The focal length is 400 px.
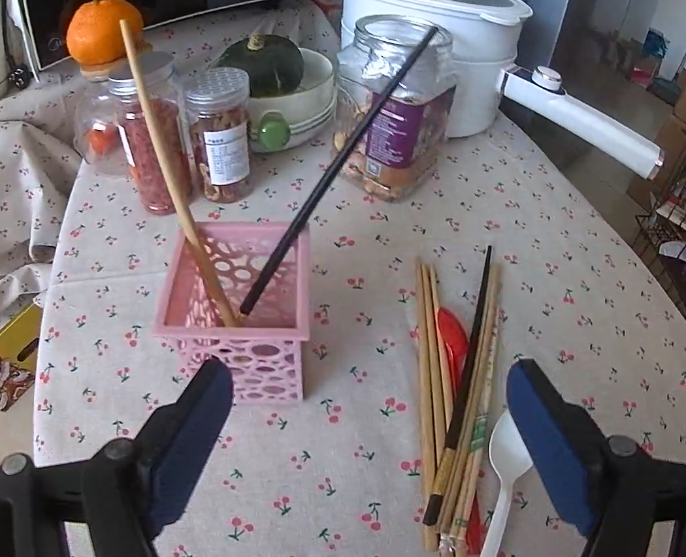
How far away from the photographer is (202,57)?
20.01 inches

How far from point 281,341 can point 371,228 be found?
0.199 metres

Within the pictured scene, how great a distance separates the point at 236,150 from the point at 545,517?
378 mm

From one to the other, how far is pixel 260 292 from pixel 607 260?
34.9 centimetres

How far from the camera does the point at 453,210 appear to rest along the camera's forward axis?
0.391 m

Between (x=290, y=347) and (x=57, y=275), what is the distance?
0.267 m

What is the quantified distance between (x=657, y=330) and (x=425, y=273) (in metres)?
0.242

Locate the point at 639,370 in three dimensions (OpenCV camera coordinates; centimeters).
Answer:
(25.8, 8.5, 27.5)

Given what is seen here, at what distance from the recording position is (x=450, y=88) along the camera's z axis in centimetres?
33.1

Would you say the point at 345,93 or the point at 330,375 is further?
the point at 345,93

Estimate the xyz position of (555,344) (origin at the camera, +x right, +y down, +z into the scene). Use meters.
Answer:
(0.175, 0.056, 0.296)

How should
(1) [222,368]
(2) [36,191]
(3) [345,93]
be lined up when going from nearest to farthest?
(1) [222,368] → (3) [345,93] → (2) [36,191]

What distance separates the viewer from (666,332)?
29.5 centimetres

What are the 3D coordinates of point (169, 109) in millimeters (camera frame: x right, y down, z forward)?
(-147, -138, 292)

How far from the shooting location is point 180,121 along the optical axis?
1.014 ft

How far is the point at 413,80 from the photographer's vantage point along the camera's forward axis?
0.298 m

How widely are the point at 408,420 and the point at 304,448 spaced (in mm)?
72

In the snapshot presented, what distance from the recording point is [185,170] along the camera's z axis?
0.347 metres

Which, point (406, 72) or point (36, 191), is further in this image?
point (36, 191)

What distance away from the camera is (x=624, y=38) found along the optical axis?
67.6 cm

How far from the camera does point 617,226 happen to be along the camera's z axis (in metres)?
0.863

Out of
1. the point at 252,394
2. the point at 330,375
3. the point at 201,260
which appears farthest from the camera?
the point at 330,375

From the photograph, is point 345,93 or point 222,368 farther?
point 345,93
